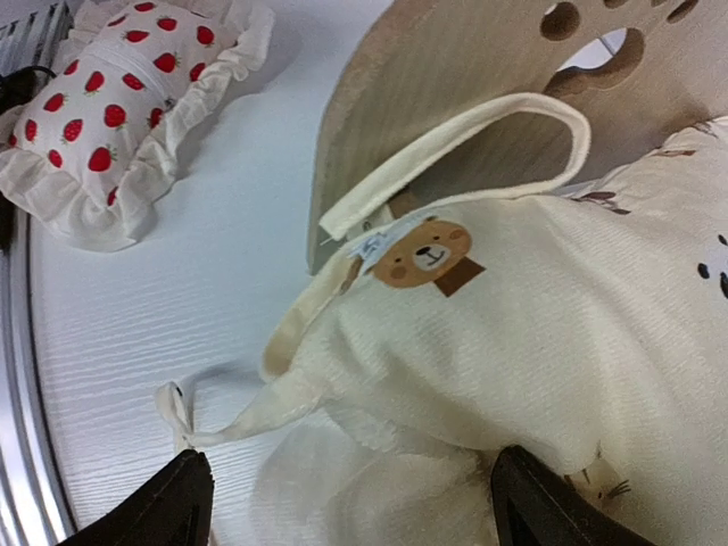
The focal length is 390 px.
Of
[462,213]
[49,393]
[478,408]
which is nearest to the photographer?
[478,408]

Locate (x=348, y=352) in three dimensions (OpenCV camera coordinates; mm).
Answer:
(-2, 19, 93)

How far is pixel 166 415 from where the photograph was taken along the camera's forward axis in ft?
0.715

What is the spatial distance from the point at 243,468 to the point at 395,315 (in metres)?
0.185

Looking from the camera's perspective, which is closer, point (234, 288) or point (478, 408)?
point (478, 408)

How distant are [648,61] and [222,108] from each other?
29.5 cm

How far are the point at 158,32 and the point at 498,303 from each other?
0.307 metres

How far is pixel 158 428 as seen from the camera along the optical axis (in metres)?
0.215

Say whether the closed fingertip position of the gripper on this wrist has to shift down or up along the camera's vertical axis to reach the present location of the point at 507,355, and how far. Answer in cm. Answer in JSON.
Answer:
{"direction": "up", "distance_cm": 3.4}

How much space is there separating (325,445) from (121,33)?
1.094 ft

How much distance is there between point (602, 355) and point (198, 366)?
22.4 cm

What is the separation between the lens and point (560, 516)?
0.061 m

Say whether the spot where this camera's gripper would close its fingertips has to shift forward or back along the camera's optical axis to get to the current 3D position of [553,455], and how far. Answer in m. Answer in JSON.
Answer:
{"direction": "back", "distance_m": 0.019}

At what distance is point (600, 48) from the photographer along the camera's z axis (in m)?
0.423

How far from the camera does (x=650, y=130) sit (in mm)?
187

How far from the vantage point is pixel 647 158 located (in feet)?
0.451

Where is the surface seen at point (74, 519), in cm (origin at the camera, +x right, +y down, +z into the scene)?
(-19.2, 16.8, 18.1)

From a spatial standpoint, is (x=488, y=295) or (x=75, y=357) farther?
(x=75, y=357)

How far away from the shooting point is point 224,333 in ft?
0.789

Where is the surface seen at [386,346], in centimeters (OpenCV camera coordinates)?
(0.7, 1.7, 8.9)

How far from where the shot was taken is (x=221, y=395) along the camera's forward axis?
228 mm

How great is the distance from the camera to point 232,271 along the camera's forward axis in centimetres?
25.3

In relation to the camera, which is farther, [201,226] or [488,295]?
[201,226]

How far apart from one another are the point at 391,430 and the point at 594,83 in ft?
0.501

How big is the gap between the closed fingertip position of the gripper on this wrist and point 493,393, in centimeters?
4.2

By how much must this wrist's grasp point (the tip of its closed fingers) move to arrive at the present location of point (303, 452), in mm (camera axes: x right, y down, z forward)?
(-32, 58, 129)

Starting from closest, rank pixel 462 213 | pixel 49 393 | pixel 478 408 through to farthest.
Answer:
1. pixel 478 408
2. pixel 462 213
3. pixel 49 393
